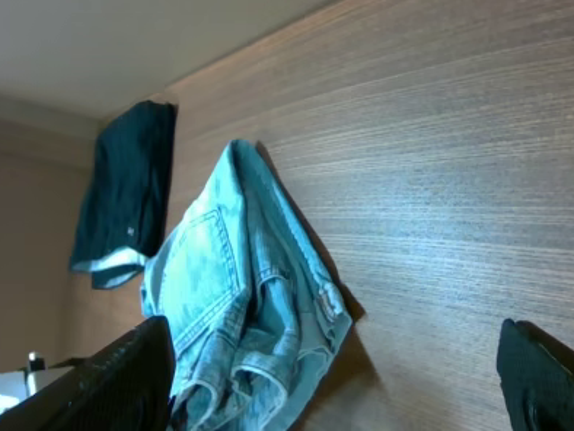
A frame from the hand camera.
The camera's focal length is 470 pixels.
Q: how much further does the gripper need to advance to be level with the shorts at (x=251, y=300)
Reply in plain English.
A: Around 24.2 cm forward.
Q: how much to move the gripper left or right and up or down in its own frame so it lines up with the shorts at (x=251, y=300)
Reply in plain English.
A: Shift 8.2 cm left and 19.6 cm down.
